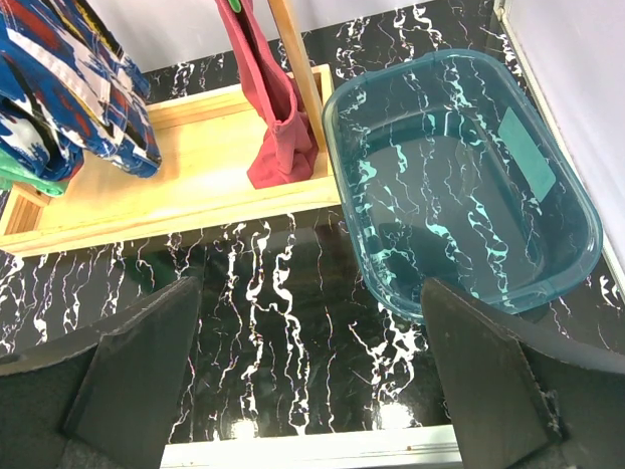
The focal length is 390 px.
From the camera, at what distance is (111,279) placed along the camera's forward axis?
604 millimetres

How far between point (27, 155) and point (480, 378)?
0.533 m

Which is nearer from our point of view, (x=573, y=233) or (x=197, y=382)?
(x=573, y=233)

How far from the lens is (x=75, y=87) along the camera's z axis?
1.468ft

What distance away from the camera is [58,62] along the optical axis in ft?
1.410

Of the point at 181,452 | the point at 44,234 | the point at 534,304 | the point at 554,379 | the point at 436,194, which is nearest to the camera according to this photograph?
the point at 554,379

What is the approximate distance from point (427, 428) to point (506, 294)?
168mm

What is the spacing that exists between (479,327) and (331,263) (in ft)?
1.433

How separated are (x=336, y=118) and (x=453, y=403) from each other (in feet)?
1.609

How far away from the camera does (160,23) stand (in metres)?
0.731

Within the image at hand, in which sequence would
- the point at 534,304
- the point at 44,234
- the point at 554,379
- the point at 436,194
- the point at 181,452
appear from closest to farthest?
the point at 554,379, the point at 534,304, the point at 181,452, the point at 436,194, the point at 44,234

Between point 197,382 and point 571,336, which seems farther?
point 197,382

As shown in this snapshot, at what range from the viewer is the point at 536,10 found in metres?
0.599

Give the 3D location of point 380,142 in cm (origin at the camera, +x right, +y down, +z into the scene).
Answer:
(10.4, -14.2, 60.4)

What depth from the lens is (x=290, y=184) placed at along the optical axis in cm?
54.0

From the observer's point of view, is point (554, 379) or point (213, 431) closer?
point (554, 379)

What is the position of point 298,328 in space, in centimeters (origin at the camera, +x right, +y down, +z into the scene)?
(-1.7, 12.1, 50.3)

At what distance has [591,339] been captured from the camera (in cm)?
42.2

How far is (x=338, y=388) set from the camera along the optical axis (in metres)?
0.461

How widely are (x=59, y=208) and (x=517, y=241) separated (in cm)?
73.5

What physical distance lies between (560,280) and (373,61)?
482mm

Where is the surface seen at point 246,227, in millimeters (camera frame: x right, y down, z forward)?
(-98, -11, 590)

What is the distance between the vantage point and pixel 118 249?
0.627 meters
